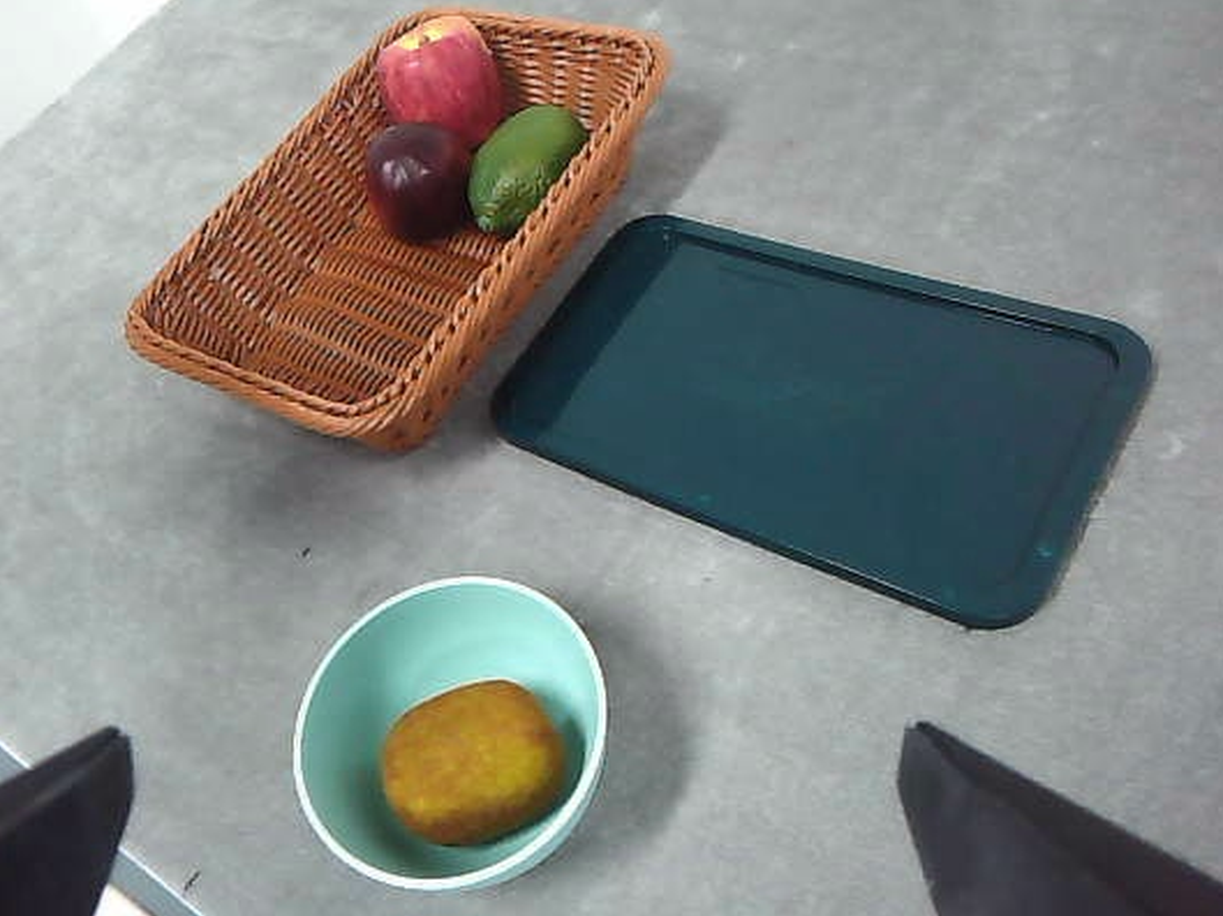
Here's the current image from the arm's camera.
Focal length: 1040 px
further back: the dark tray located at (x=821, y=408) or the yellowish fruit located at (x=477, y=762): The dark tray
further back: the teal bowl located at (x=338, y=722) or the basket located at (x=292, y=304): The basket
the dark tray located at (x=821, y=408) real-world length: 26.9 centimetres
